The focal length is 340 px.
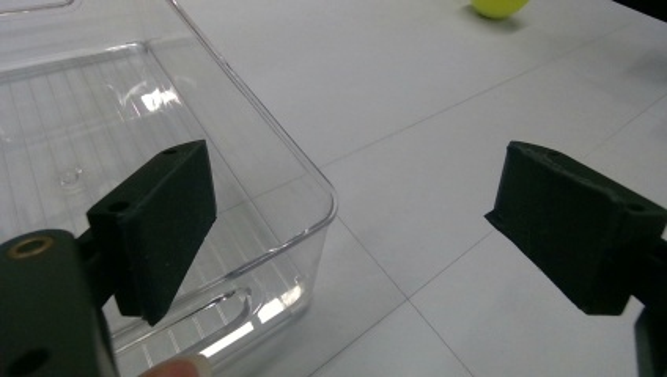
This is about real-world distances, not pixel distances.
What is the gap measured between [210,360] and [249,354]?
1.5 cm

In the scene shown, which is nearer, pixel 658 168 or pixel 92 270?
pixel 92 270

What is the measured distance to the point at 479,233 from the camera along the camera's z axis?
19.4 centimetres

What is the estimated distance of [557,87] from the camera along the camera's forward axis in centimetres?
31.2

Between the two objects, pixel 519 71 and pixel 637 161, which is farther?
pixel 519 71

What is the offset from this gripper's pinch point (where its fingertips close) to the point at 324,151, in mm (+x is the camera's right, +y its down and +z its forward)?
(-10, -19, 112)

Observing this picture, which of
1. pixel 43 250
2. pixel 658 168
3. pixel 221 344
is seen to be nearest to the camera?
pixel 43 250

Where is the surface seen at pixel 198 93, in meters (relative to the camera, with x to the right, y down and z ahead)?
(-0.095, -0.067, 0.240)

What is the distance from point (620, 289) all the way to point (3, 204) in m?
0.239

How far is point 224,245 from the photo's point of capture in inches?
6.59

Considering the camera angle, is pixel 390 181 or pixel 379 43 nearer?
pixel 390 181

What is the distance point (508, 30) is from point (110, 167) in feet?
1.333

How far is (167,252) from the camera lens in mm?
77

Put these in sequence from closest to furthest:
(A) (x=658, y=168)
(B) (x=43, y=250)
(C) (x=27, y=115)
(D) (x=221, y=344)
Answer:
(B) (x=43, y=250) < (D) (x=221, y=344) < (C) (x=27, y=115) < (A) (x=658, y=168)

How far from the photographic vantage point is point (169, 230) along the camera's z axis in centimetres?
7.8

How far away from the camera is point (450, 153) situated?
235 mm

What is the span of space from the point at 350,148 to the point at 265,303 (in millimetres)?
114

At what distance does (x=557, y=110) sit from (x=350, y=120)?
185 millimetres

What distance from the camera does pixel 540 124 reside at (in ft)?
0.889

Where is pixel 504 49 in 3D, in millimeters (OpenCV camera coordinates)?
(175, -143, 347)

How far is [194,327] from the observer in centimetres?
14.2

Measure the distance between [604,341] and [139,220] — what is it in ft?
0.676

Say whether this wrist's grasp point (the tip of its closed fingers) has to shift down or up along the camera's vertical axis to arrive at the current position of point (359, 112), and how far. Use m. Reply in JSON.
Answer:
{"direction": "up", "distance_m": 0.051}

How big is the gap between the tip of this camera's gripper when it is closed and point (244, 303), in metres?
0.083

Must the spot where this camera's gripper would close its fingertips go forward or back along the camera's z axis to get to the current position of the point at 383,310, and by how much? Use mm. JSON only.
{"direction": "forward", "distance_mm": 51}

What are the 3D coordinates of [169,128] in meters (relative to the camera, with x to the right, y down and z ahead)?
(-0.103, -0.038, 0.213)

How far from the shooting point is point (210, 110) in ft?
0.753
